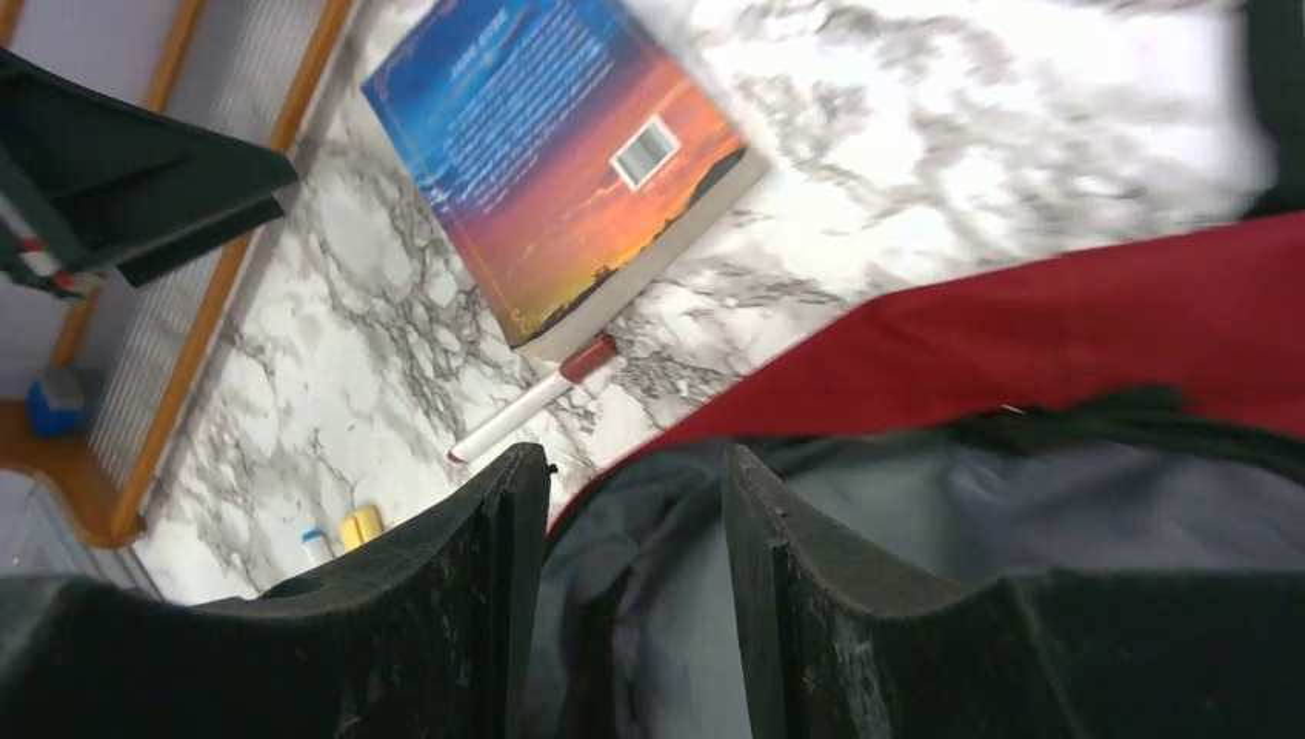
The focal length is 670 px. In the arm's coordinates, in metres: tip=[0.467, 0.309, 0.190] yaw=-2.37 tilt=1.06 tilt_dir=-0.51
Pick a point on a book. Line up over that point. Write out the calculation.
Book: at (577, 157)
Going straight down, the gripper lands at: (792, 453)
Gap right in the image ~ -0.105 m
Gap up in the image ~ 0.145 m
Image right, in the arm's axes = (cos(yaw), sin(yaw)) = (cos(-2.37), sin(-2.37)) = (-0.717, -0.697)
Image up, in the arm's axes = (-sin(yaw), cos(yaw)) = (0.697, -0.717)
Move = gap right * image right + gap up * image up = -0.105 * (-0.717, -0.697) + 0.145 * (0.697, -0.717) = (0.176, -0.031) m
Target = tip + move = (0.467, 0.309) + (0.176, -0.031) = (0.643, 0.278) m
Distance to move = sqrt(0.176**2 + (-0.031)**2) = 0.179 m
Lined up before moving (within 0.02 m)? 0.179 >= 0.02, so no
